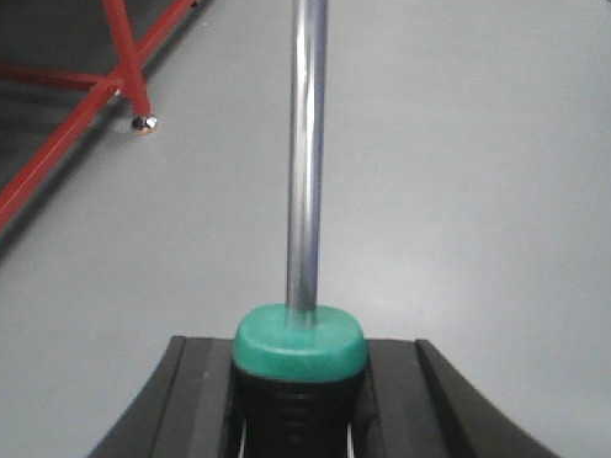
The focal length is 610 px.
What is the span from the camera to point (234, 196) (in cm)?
167.0

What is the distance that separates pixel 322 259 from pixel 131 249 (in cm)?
48.2

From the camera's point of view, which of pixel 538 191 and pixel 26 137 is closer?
pixel 538 191

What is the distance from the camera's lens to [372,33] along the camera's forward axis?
2.27 meters

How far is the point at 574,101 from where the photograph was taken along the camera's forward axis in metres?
1.95

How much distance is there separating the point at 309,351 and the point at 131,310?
1377mm

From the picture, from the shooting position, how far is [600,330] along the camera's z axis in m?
1.36

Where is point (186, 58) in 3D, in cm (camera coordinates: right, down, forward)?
(-42.5, -61.0, 217.7)

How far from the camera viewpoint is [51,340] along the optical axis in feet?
4.48

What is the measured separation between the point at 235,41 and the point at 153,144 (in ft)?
2.10

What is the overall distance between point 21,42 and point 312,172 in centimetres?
252.2

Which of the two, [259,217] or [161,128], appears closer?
[259,217]

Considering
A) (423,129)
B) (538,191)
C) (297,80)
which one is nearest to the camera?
(297,80)

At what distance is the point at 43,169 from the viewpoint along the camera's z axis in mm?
1575

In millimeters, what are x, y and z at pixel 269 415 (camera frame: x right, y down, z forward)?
(-6, 33, 108)

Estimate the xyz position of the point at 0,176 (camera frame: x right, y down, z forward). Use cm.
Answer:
(-86.7, -15.0, 174.6)

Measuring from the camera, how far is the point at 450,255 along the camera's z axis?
1517 millimetres

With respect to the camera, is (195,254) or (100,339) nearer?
(100,339)

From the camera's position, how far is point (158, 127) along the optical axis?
1.89 metres

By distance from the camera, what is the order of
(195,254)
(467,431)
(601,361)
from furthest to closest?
(195,254) → (601,361) → (467,431)

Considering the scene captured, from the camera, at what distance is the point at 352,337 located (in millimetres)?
112

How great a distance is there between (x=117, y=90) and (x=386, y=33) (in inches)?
40.01

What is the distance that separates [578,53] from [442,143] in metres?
0.72
